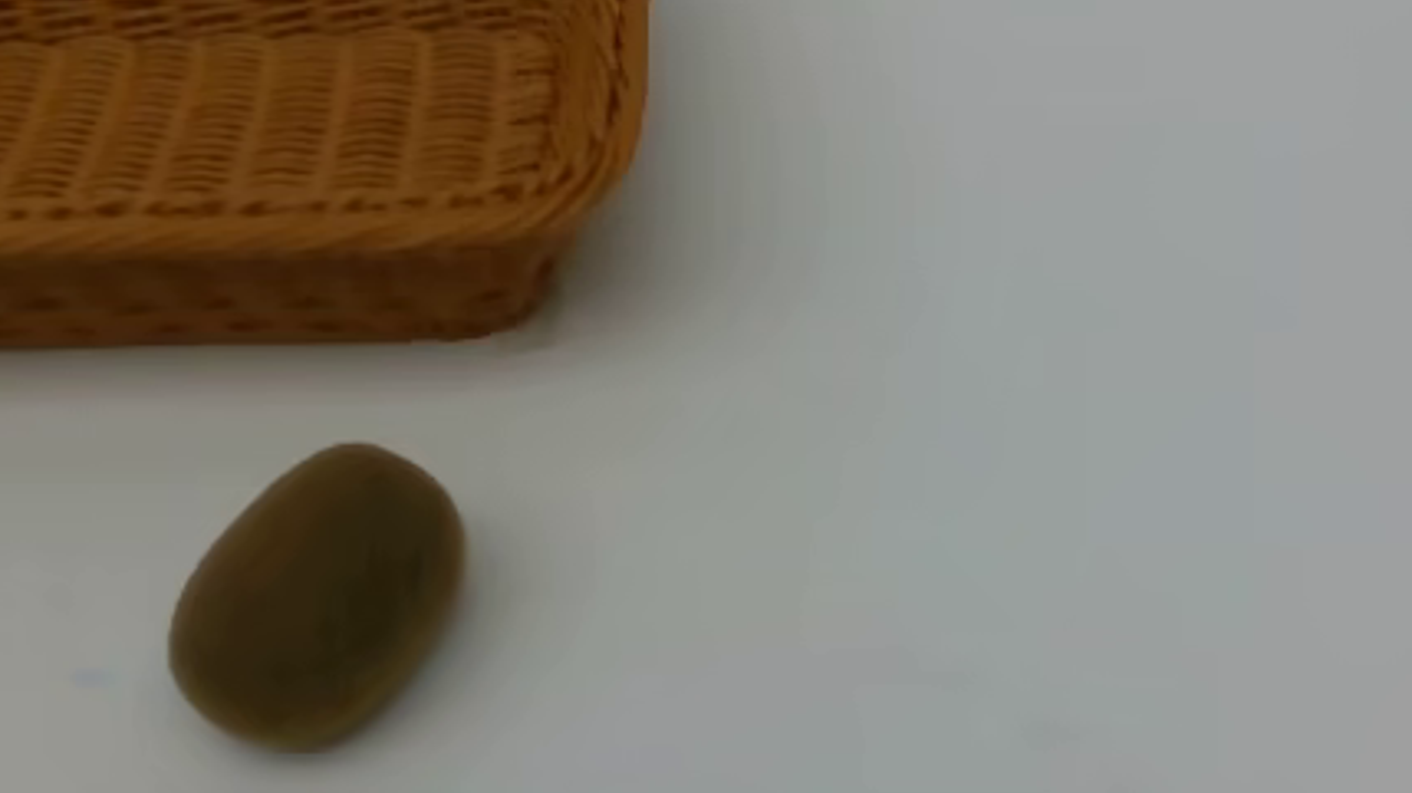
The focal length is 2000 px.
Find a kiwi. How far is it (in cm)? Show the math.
Location: (320, 597)
Endpoints: (206, 719), (439, 487)
Span in pixels = √((439 − 206)² + (719 − 487)²) = 329 px
Physical span ≈ 7.8 cm
Distance from the camera = focal length × physical span ÷ span in pixels = 2000 × 7.8 ÷ 329 = 47.4 cm
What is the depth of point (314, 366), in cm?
55.5
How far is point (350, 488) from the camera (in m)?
0.47
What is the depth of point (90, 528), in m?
0.52
